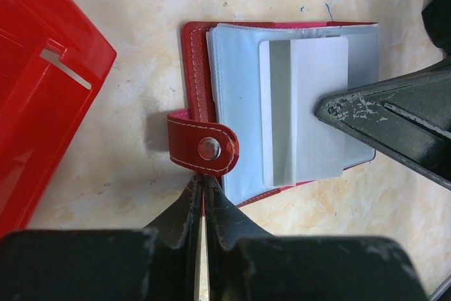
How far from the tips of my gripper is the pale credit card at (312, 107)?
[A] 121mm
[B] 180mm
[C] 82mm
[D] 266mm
[C] 82mm
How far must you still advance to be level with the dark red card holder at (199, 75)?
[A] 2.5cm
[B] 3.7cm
[B] 3.7cm
